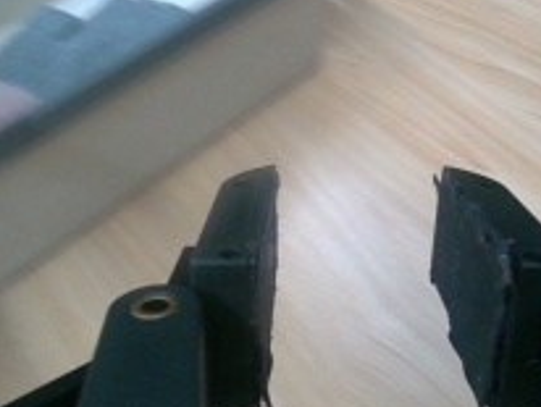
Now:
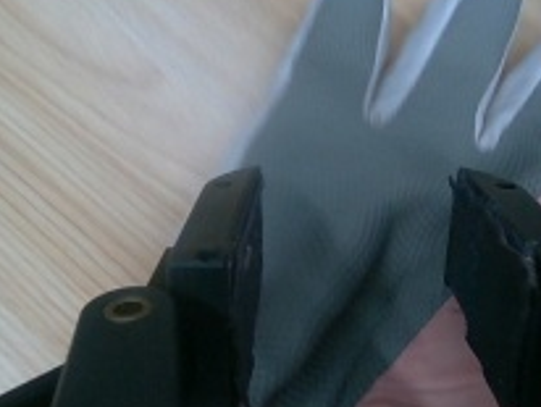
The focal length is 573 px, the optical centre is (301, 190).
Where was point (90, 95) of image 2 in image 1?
hidden
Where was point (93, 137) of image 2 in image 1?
hidden
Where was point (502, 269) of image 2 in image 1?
on the gripper
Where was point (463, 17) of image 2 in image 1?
out of view
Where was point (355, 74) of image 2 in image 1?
out of view
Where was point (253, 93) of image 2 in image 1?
out of view
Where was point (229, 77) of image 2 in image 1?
out of view
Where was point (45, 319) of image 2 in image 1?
out of view
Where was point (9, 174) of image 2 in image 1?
out of view
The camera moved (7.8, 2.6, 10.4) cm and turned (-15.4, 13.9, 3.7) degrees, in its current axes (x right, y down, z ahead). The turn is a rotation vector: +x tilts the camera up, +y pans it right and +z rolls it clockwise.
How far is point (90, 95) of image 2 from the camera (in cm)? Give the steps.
Same point in image 1: hidden, so can't triangulate
Estimated depth ≈ 15.7 cm
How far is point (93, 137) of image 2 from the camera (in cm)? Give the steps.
Same point in image 1: hidden, so can't triangulate
Estimated depth ≈ 15.3 cm
